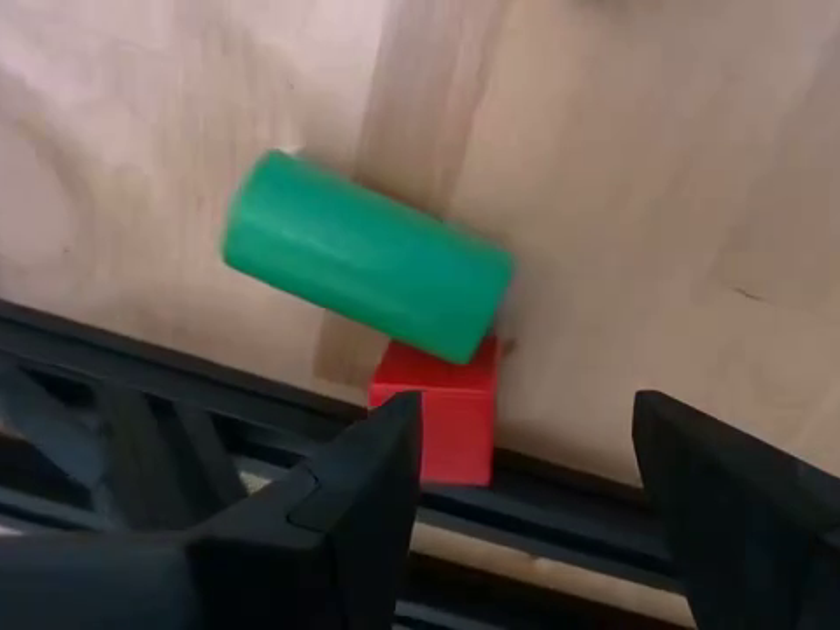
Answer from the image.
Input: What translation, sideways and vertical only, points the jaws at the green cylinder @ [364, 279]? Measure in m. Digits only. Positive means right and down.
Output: [-0.032, -0.022]
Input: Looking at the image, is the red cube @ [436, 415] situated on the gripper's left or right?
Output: left
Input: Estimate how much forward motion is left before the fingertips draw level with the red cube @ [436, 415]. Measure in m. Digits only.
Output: 0.023
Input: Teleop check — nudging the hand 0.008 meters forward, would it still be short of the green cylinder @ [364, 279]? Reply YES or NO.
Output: YES
